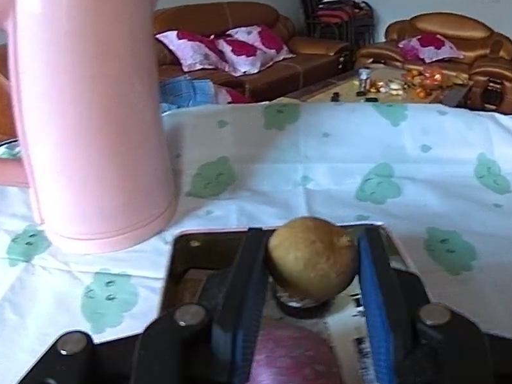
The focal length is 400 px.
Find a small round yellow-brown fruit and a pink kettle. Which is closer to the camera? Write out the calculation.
Small round yellow-brown fruit: pixel (311, 253), depth ≈ 10.5 cm
Pink kettle: pixel (92, 163), depth ≈ 27.2 cm
Depths: 10.5 < 27.2
Answer: small round yellow-brown fruit
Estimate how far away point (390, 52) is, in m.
3.47
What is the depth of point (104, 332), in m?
0.21
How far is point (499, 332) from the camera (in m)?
0.22
